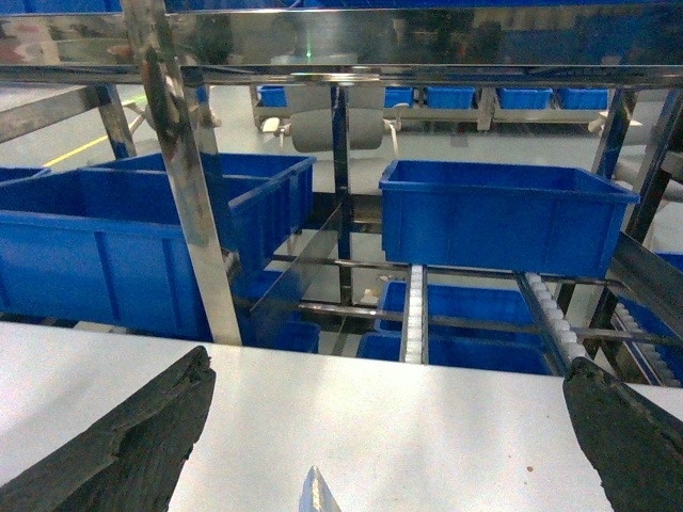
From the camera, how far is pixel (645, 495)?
0.076 metres.
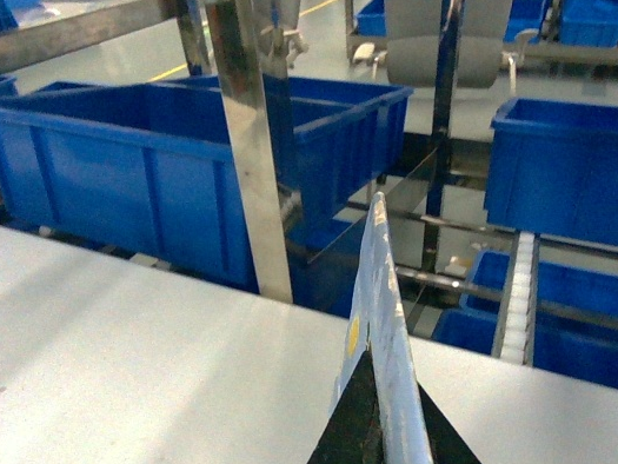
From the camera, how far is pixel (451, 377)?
0.373 metres.
